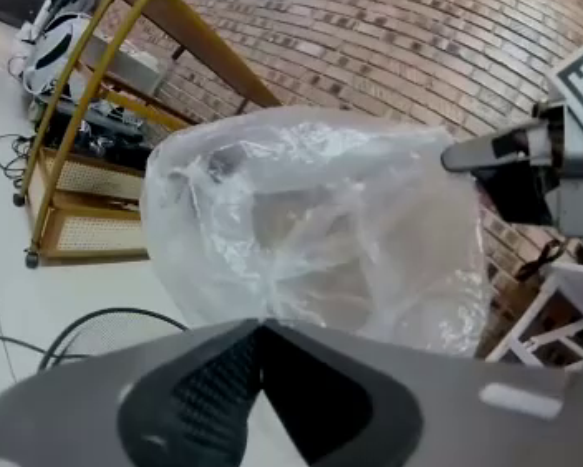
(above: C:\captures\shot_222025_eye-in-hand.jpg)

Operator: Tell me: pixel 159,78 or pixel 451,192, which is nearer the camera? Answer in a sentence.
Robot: It's pixel 451,192.
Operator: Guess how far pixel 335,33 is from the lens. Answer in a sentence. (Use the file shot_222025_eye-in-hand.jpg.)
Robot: I'd estimate 33.6 inches.
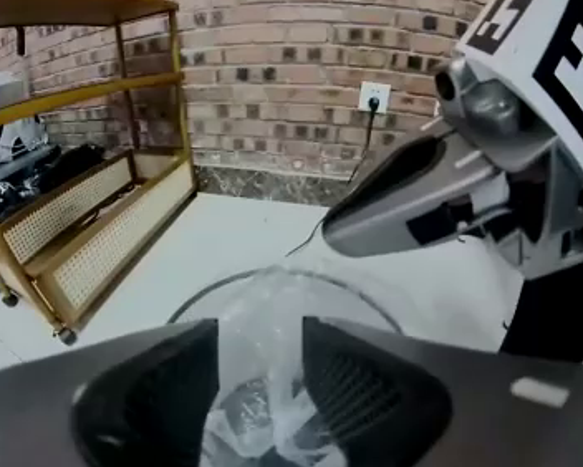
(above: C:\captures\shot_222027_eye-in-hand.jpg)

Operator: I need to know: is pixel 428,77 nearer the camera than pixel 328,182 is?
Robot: yes
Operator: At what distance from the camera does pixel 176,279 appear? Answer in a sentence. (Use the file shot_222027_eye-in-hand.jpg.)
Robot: That's 23.1 inches.
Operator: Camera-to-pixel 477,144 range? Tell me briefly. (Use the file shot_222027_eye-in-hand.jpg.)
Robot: About 4.4 inches.
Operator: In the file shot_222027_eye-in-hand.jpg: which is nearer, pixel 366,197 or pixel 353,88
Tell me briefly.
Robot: Going with pixel 366,197.
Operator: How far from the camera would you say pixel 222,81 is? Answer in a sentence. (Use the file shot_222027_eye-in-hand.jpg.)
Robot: I'd estimate 27.4 inches.
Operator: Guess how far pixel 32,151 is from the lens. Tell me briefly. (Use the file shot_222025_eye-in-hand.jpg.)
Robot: Maybe 16.8 inches.
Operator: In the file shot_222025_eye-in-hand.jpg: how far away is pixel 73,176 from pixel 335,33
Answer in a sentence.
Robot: They're about 44.5 inches apart.
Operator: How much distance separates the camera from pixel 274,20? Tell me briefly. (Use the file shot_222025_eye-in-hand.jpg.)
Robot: Around 37.4 inches.
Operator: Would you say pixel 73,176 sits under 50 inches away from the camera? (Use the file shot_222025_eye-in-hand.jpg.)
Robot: yes
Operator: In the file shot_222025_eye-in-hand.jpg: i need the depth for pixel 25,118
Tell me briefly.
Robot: Roughly 29.4 inches.
